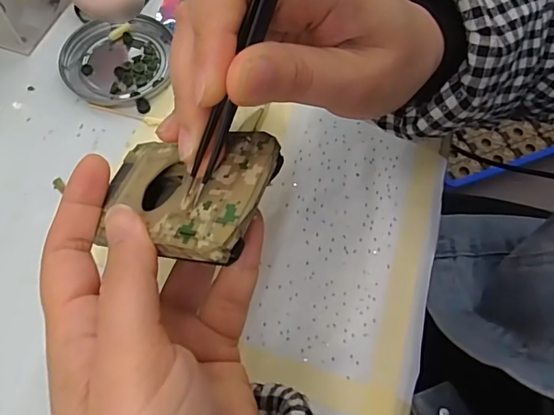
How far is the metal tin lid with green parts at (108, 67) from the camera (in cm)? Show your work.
Edge pixels: (57, 61), (169, 61)
Real size: about 7.9 cm
Size in the image = 169 - 57 = 112 px
Focal length: about 470 px
Depth = focal length * real size / size in the image = 470 * 7.9 / 112 = 33.2 cm
